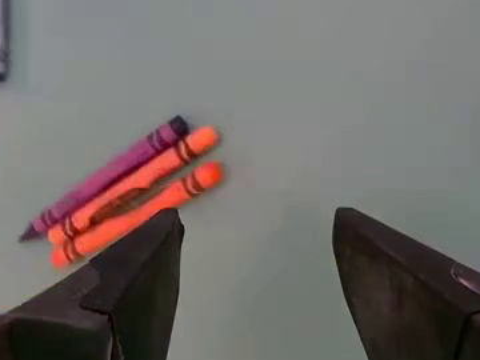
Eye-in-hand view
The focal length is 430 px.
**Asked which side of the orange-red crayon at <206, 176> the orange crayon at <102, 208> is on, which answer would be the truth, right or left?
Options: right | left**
left

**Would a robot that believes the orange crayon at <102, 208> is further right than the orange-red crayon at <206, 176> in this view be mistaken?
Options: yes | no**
yes

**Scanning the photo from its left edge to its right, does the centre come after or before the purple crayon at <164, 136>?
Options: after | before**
after

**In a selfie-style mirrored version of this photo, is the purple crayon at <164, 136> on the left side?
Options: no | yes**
no

